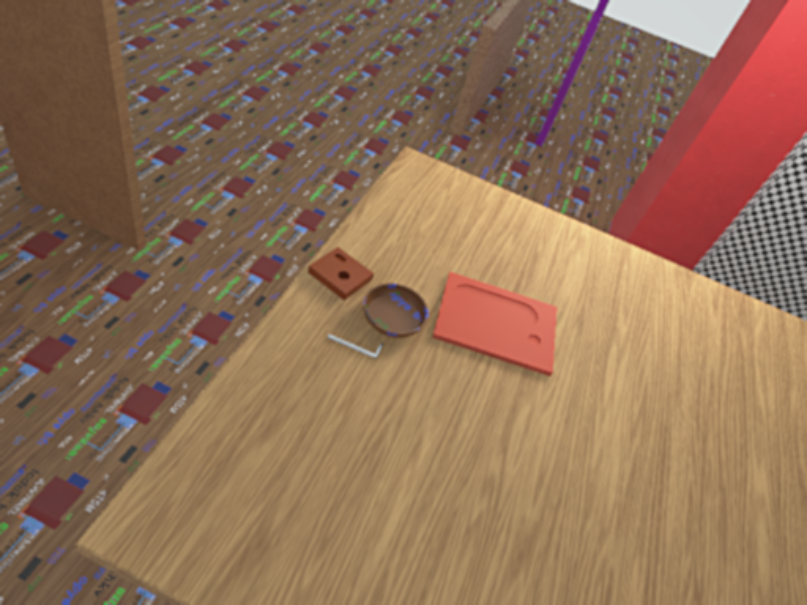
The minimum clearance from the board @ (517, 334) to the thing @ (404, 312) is 1.6 centimeters.
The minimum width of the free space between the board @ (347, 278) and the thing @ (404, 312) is 2.0 centimeters.
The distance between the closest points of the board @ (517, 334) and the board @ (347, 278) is 10.4 centimeters.
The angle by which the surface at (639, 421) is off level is 0°.
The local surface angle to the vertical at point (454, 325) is 90°.
